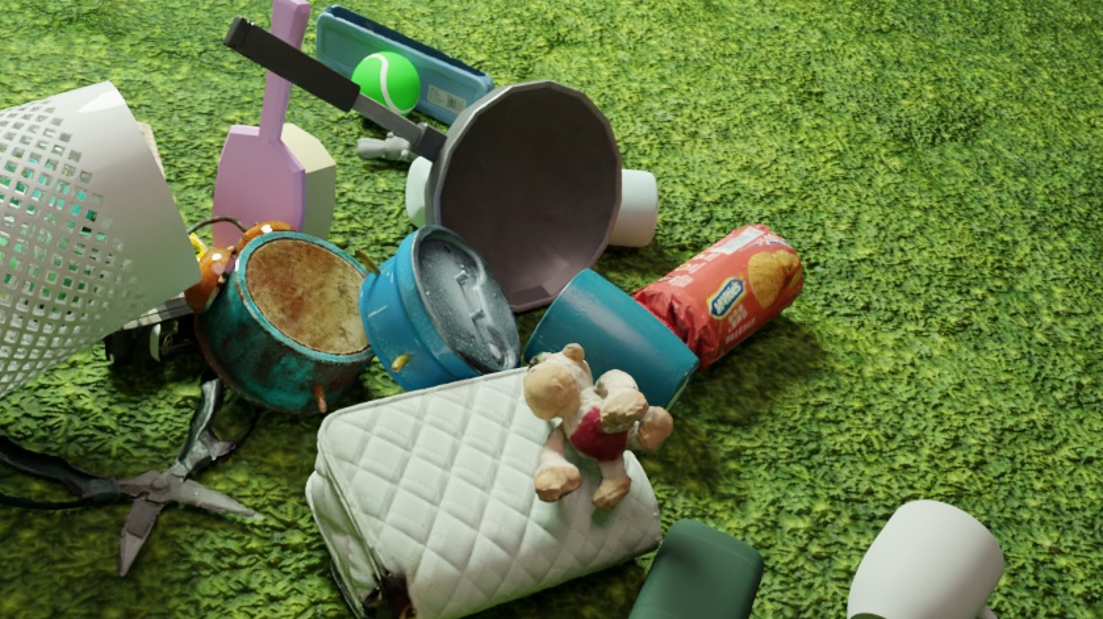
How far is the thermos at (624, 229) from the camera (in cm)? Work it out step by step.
Edge pixels: (404, 196), (658, 210)
Real size parallel to the image plane: about 21.4 cm
Size in pixels = sqrt((658 - 404)^2 + (210 - 196)^2) = 254 px
Focal length: about 1210 px
Depth = focal length * real size / size in pixels = 1210 * 21.4 / 254 = 101.9 cm
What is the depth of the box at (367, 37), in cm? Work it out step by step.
Edge pixels: (317, 15), (481, 97)
Real size parallel to the image plane: about 17.9 cm
Size in pixels = sqrt((481 - 317)^2 + (97 - 15)^2) = 183 px
Depth = focal length * real size / size in pixels = 1210 * 17.9 / 183 = 118.4 cm
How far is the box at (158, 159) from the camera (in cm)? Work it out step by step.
Edge pixels: (150, 126), (150, 316)
Real size parallel to the image plane: about 14.3 cm
Size in pixels = 316 - 126 = 190 px
Depth = focal length * real size / size in pixels = 1210 * 14.3 / 190 = 91.1 cm
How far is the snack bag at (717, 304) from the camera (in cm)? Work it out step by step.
Edge pixels: (671, 330), (787, 242)
Real size parallel to the image plane: about 11.3 cm
Size in pixels = sqrt((787 - 671)^2 + (330 - 242)^2) = 146 px
Depth = focal length * real size / size in pixels = 1210 * 11.3 / 146 = 93.7 cm
